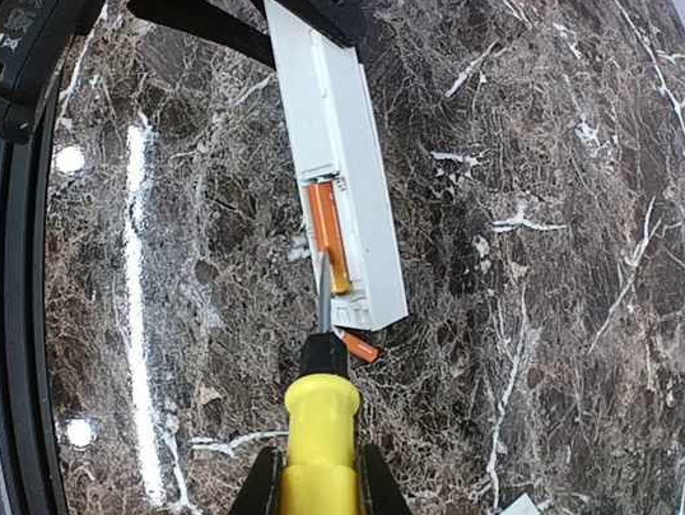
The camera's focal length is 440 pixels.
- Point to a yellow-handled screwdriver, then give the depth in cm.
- (320, 439), 8.8 cm
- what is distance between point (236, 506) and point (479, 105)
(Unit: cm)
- About 34.0 cm
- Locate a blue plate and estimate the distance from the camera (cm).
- Not in the image
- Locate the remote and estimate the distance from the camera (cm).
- (368, 216), 15.9 cm
